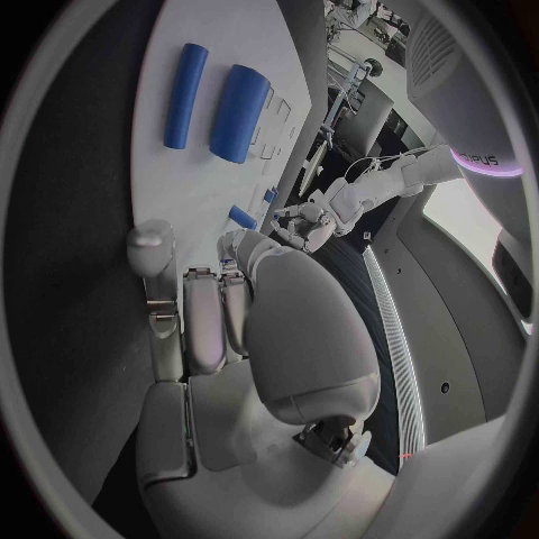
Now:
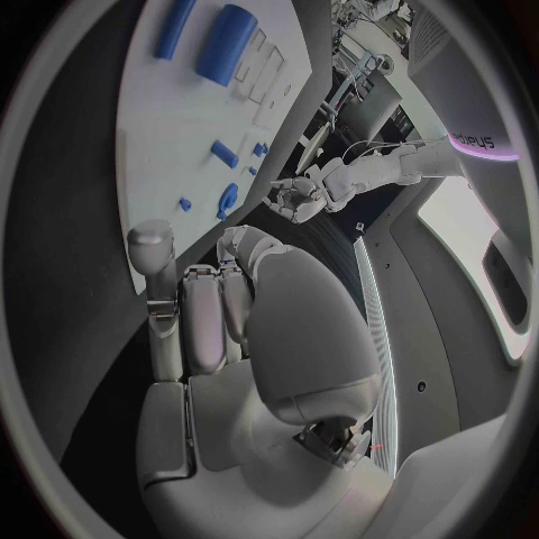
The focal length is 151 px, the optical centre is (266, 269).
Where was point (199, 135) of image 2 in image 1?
[216, 205]
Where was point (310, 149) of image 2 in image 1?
[311, 170]
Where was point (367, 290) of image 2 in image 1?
[381, 299]
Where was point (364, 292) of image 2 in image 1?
[378, 301]
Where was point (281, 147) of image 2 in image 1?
[286, 182]
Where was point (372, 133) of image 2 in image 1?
[369, 143]
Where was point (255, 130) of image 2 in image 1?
[264, 179]
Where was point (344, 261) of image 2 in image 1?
[356, 275]
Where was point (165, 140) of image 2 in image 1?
[185, 223]
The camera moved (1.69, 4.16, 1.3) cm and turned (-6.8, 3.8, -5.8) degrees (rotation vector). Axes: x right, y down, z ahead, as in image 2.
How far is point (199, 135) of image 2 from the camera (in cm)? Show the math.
Same point in image 1: (216, 205)
Lens distortion: too large to triangulate
Depth by eye ≈ 14.3 cm
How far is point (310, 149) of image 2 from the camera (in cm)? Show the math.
Same point in image 1: (311, 170)
Lens distortion: too large to triangulate
Depth by eye ≈ 134.6 cm
